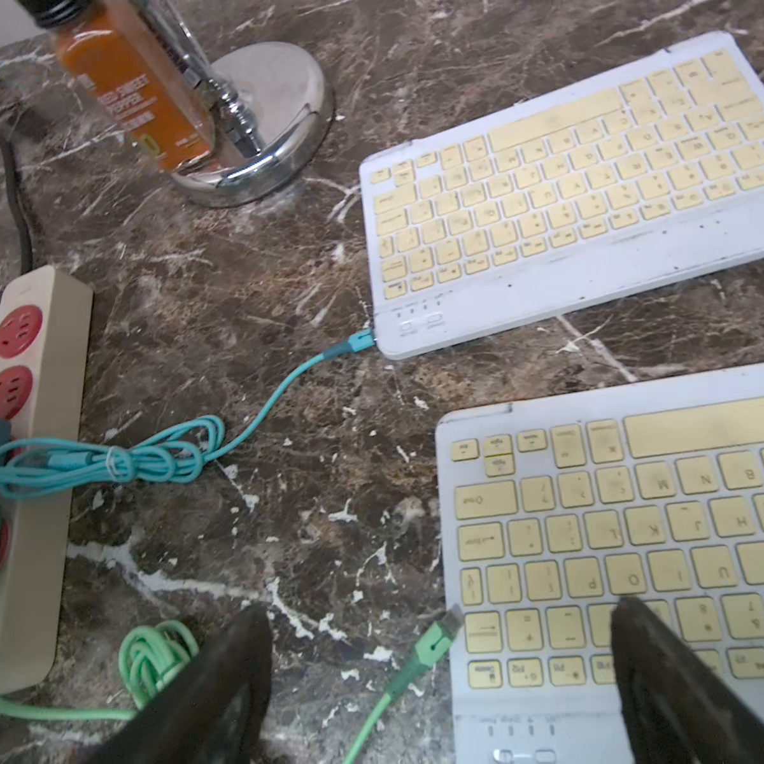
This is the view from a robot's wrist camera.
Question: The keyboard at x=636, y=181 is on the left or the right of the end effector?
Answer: right

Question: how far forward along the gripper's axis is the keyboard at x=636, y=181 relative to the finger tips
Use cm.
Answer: 20.1

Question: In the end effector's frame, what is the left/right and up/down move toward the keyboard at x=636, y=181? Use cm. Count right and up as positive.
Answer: [10.9, 7.3]

